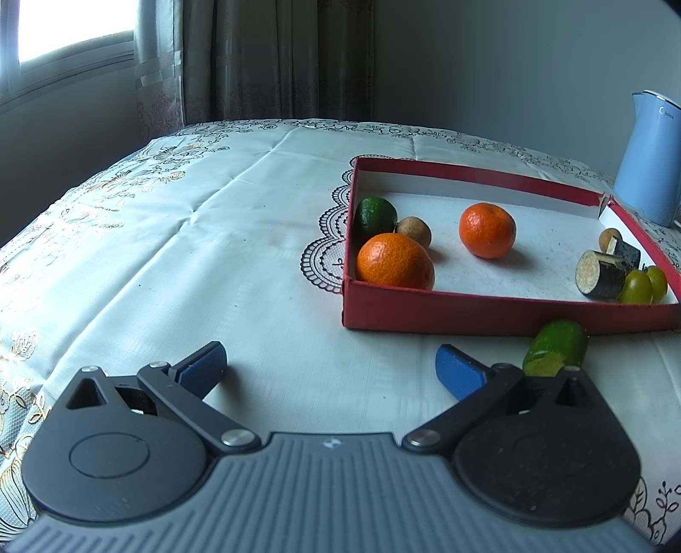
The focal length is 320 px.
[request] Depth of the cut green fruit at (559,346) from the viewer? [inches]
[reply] 4.7 in.
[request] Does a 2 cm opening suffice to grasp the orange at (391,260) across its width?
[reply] No.
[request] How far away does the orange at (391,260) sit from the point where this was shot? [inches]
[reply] Roughly 6.0 in from the viewpoint.
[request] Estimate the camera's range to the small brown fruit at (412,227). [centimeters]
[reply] It's about 20.6 cm away.
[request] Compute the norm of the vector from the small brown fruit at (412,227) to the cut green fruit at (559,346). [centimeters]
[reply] About 12.1 cm apart.
